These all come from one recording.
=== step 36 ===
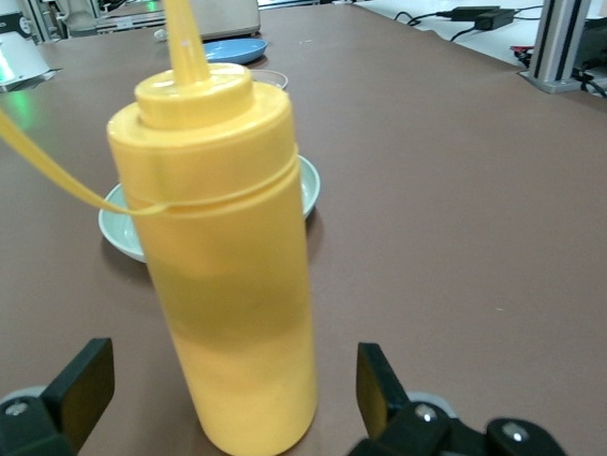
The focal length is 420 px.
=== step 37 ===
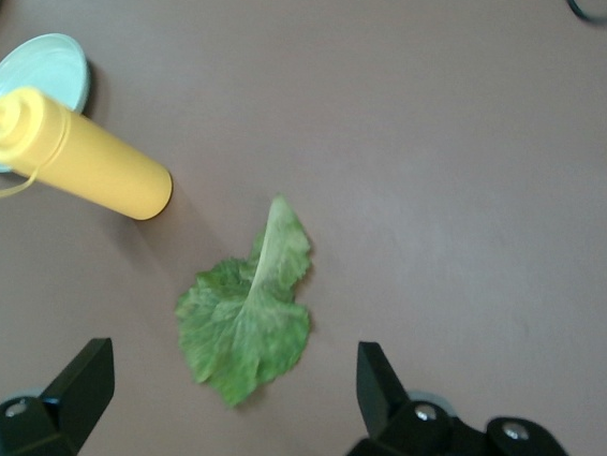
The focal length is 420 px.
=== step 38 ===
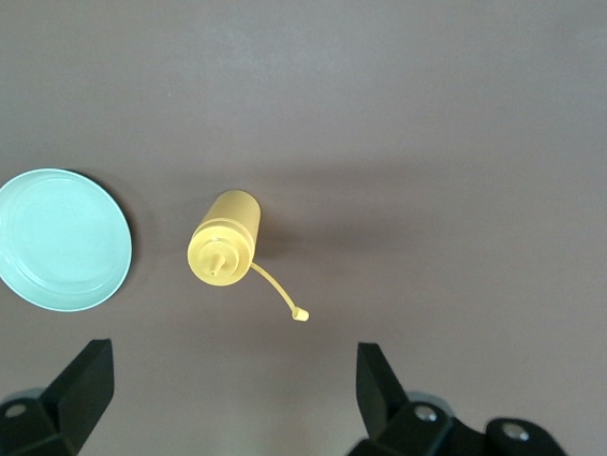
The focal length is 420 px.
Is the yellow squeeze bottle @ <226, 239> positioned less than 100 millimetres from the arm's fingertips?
No.
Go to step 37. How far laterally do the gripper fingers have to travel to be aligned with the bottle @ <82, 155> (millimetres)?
Left by 134 millimetres.
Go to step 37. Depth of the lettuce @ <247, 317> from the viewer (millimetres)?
346 millimetres.
